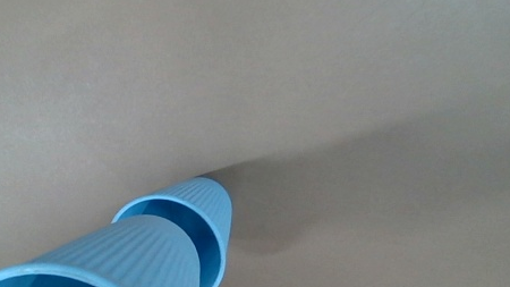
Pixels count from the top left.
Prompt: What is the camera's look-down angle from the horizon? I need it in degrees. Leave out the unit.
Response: 79

